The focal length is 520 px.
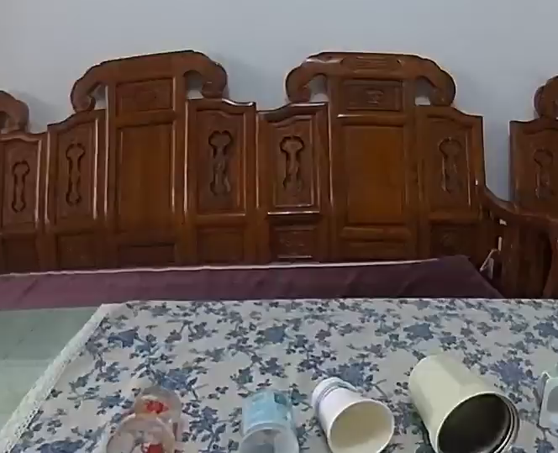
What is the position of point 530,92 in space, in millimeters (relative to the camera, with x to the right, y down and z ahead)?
(830, -495, 1573)

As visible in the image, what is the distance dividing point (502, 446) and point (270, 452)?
241mm

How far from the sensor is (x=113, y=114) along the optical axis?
1.623 meters

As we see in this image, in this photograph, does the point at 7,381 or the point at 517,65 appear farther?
the point at 517,65

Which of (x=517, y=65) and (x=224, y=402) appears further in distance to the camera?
(x=517, y=65)

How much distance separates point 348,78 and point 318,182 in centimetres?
34.7

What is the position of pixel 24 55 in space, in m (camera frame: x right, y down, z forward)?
(-0.903, -0.660, 1.640)

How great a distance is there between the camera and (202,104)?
160.8 centimetres

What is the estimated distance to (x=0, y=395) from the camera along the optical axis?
2.051 feet

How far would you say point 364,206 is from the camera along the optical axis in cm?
157.4

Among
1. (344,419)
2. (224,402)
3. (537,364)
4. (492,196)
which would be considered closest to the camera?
(344,419)

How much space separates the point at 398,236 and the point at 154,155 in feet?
2.646

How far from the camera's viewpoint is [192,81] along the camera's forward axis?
1619mm

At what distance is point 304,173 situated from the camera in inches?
62.60

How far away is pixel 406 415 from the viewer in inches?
21.97

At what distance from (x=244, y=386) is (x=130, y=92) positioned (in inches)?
49.44

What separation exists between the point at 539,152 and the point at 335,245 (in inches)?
29.63

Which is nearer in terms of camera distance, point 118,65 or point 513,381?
point 513,381

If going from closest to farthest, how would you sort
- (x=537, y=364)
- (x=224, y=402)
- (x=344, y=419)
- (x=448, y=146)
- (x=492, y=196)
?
(x=344, y=419)
(x=224, y=402)
(x=537, y=364)
(x=492, y=196)
(x=448, y=146)

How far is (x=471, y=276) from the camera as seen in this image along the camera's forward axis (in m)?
1.381

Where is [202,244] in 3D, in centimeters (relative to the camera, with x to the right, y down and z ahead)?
(-23.4, 5.1, 158.6)

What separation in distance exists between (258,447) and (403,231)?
3.833 feet

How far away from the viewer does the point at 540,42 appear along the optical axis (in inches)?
60.63
